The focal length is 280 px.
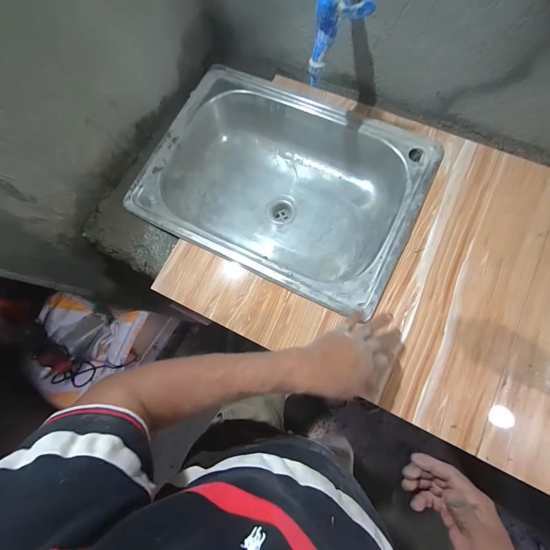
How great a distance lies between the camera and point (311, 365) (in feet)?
1.121

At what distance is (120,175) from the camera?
0.589 m

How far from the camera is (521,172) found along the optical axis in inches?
21.44

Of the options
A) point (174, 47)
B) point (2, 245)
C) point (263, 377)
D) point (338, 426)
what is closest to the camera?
point (263, 377)

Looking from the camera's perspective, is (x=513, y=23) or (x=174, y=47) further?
(x=174, y=47)

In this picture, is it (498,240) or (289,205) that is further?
(289,205)

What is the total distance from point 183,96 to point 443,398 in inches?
32.22

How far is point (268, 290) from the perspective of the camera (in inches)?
20.08

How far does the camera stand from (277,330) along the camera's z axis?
19.26 inches

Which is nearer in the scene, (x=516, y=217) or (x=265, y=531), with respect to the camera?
(x=265, y=531)

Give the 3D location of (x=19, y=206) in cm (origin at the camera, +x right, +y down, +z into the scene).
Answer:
(-42.4, -11.3, 45.9)

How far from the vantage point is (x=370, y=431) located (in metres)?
1.299

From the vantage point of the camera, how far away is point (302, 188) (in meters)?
0.701

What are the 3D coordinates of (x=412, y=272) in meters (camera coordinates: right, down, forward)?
(0.249, -0.004, 0.502)

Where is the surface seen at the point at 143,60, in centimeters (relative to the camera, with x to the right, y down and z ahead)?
(-25.1, -40.8, 53.6)

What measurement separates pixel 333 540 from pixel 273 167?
2.334 feet

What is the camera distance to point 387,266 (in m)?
0.500

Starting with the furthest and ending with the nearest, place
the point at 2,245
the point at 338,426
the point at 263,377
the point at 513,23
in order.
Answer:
the point at 338,426 > the point at 2,245 > the point at 513,23 > the point at 263,377

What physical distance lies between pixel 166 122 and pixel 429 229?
0.614 m

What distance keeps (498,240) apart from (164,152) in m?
0.684

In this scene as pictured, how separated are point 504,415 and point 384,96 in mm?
634

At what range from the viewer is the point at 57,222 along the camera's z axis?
52.5 cm

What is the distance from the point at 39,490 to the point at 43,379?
4.411ft
